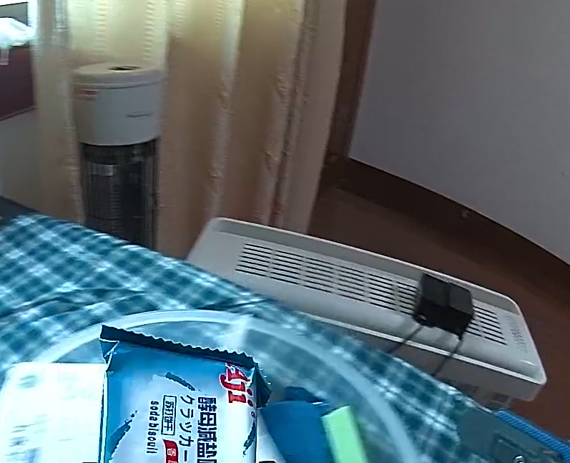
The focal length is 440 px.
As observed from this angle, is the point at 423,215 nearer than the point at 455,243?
No

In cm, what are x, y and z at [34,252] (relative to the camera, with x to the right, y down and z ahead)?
(-21.5, 1.0, 34.3)

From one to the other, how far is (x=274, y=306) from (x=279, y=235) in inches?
15.08

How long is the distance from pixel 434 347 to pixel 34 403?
1.644 ft

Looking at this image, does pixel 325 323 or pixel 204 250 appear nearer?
pixel 325 323

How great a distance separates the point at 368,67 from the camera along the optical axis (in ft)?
7.711

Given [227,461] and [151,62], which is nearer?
[227,461]

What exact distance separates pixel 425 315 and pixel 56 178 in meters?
0.523

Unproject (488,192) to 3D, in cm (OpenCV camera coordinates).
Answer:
(117.5, -29.4, 237.9)

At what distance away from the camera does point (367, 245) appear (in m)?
2.066

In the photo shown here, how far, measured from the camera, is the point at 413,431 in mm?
254

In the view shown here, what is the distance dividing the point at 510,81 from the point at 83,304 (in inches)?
96.46

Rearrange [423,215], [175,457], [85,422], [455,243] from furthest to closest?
[423,215] > [455,243] > [85,422] > [175,457]

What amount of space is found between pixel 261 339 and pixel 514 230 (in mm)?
2547

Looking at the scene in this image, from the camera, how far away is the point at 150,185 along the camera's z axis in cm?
64.5

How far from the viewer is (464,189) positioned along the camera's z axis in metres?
2.436

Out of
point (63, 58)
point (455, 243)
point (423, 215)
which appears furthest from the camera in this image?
point (423, 215)

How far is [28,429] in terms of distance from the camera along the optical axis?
5.93 inches

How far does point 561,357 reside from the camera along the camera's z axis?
1.692m

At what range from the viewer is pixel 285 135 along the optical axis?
120.9 centimetres

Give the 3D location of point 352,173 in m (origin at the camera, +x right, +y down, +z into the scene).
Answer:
(0.404, -0.355, 2.616)

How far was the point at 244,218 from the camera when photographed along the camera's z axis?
1148 mm

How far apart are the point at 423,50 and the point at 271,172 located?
1.598 m
